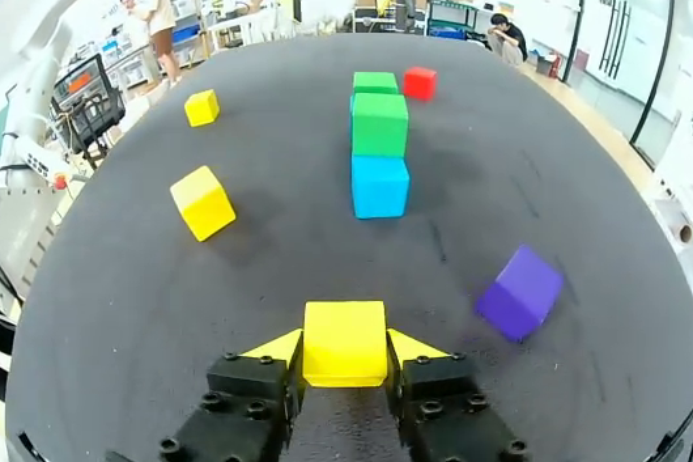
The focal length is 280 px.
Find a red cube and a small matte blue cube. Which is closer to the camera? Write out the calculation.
Red cube: at (420, 79), depth ≈ 26.3 cm
Small matte blue cube: at (379, 177), depth ≈ 14.9 cm
Comparison: 14.9 < 26.3
Closer to the camera: small matte blue cube
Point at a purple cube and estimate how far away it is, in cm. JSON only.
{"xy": [517, 304], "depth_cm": 10.2}
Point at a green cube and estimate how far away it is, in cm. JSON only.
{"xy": [379, 114], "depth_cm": 13.7}
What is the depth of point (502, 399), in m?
0.099
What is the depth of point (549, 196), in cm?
18.2
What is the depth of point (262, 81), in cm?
33.5
